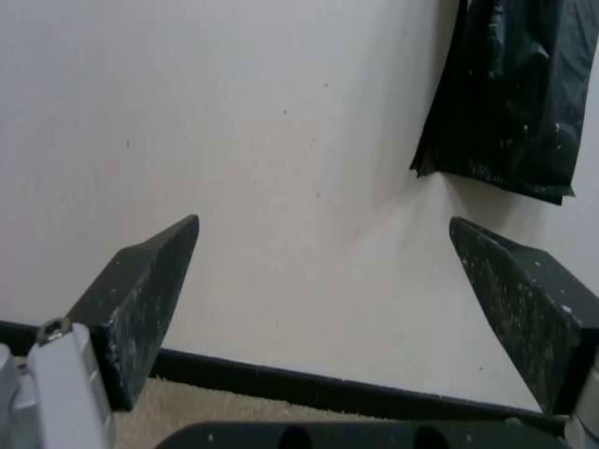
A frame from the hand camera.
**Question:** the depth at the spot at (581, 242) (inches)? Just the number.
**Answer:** 21.3

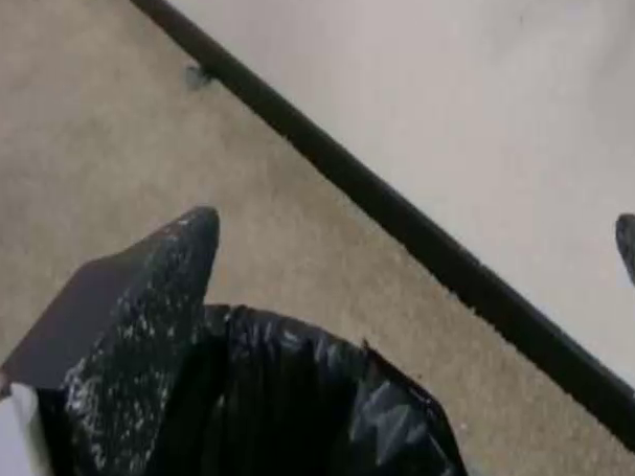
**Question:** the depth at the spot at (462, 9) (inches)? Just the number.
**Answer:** 20.3

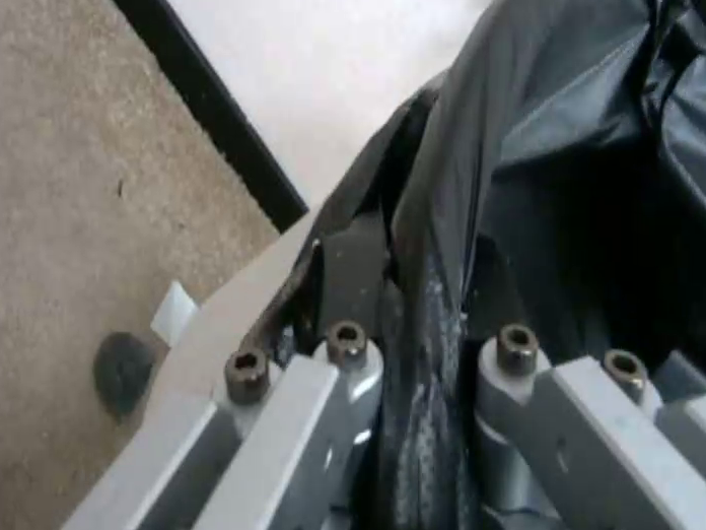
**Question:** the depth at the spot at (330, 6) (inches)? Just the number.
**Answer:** 20.7

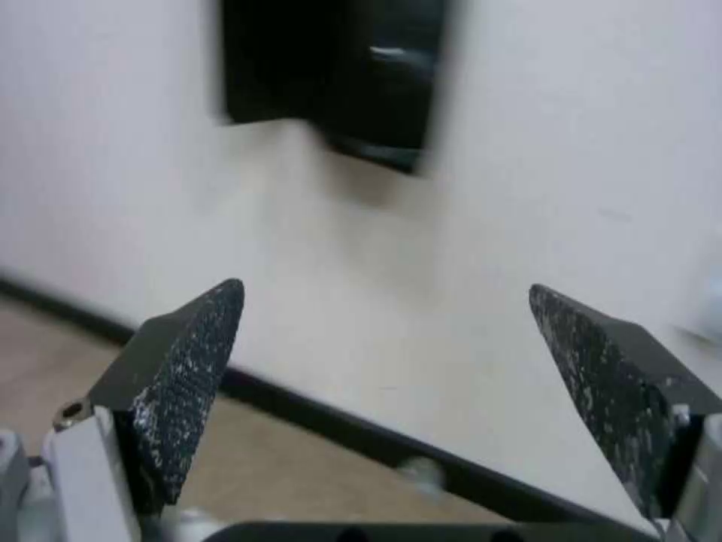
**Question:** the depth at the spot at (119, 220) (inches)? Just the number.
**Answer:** 23.4

